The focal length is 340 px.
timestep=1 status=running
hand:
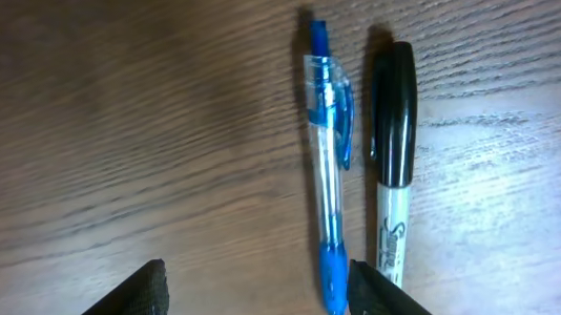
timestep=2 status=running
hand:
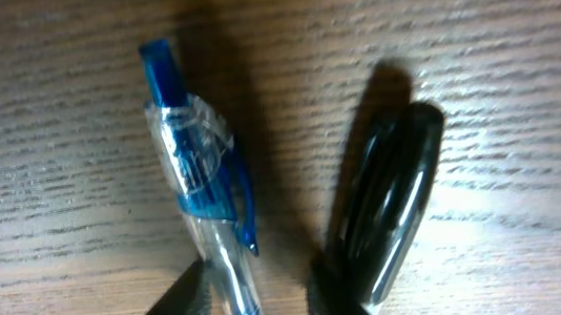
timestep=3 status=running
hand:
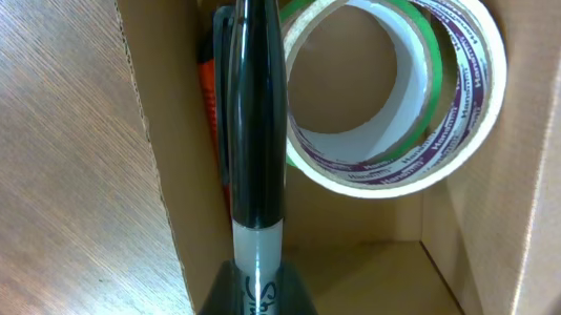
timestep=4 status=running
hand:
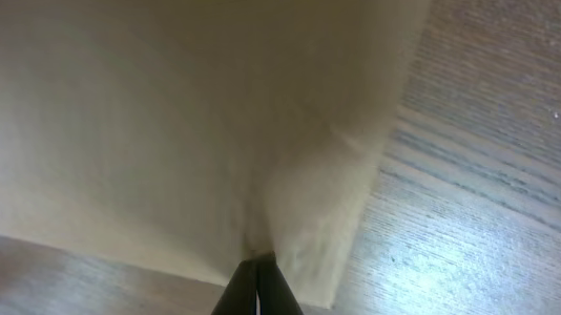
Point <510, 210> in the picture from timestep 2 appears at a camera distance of 8.6 cm.
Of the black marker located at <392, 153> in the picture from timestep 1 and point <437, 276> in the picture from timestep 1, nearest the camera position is the black marker located at <392, 153> in the picture from timestep 1.
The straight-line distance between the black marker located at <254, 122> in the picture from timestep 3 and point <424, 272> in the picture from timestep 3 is 20.1 cm.
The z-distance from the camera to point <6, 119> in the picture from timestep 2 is 6.8 cm.
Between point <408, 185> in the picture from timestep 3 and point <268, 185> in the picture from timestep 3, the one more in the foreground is point <268, 185> in the picture from timestep 3.
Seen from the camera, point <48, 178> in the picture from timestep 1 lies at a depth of 14.1 cm.
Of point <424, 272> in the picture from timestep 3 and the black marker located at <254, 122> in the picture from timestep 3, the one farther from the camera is point <424, 272> in the picture from timestep 3.
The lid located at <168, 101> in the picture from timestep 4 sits 18.8 cm from the camera.
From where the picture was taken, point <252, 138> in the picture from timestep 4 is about 18.7 cm away.
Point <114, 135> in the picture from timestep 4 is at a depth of 20.1 cm.
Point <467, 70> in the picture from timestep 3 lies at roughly 15.1 cm from the camera.
